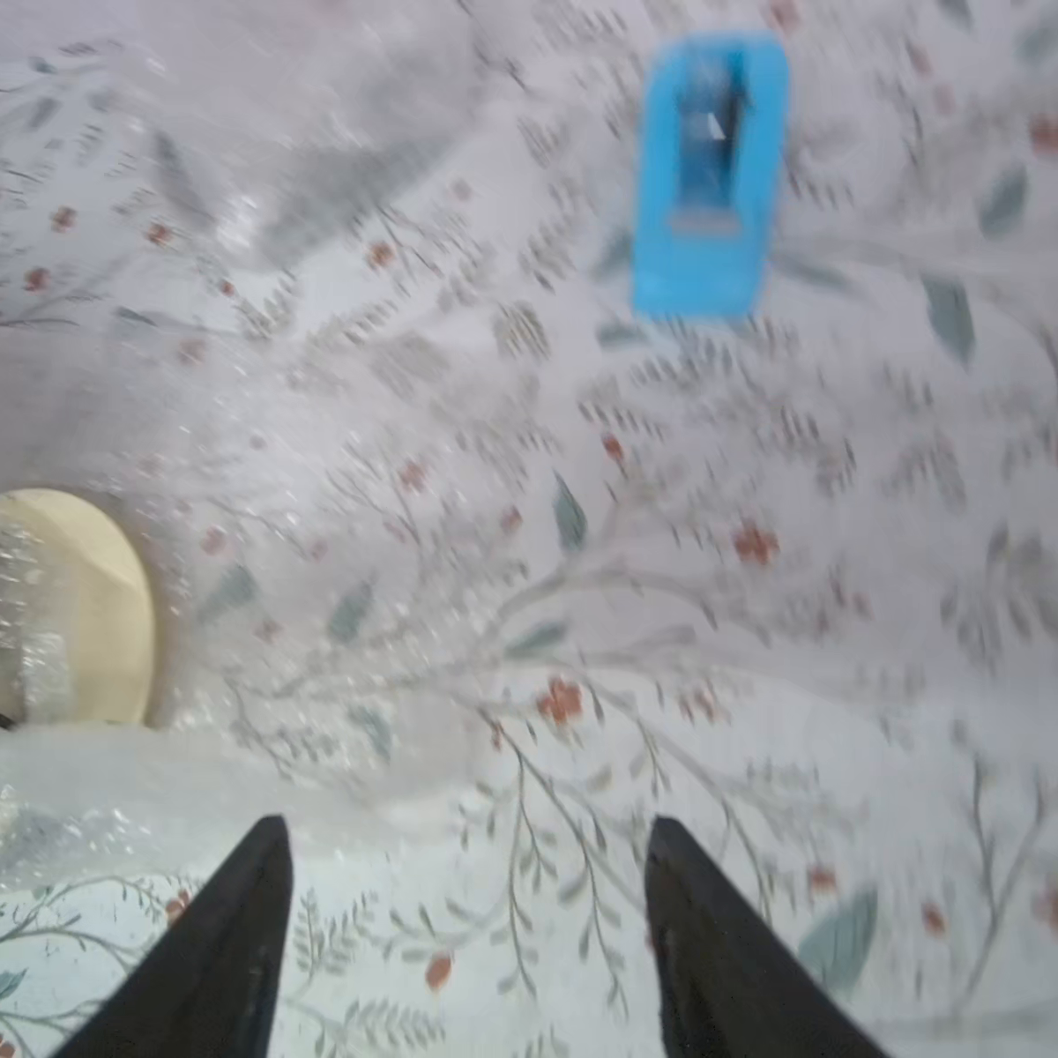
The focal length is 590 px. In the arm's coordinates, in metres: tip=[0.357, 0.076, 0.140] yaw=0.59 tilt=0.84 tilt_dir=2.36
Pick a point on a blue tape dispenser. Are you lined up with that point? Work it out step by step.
Blue tape dispenser: pixel (712, 141)
Where the gripper would land if it went straight down: (548, 800)
Offset right in the image ≈ 0.077 m
Offset up in the image ≈ 0.219 m
Image right, in the arm's axes = (cos(yaw), sin(yaw)) = (cos(0.59), sin(0.59)) = (0.831, 0.556)
Image up, in the arm's axes = (-sin(yaw), cos(yaw)) = (-0.556, 0.831)
Move = offset right × image right + offset up × image up = 0.077 × (0.831, 0.556) + 0.219 × (-0.556, 0.831) = (-0.058, 0.225) m
New position = tip + move = (0.357, 0.076) + (-0.058, 0.225) = (0.299, 0.301) m
Distance to move = √((-0.058)² + 0.225²) = 0.232 m
Lined up (within 0.02 m)? 0.232 ≥ 0.02, so no
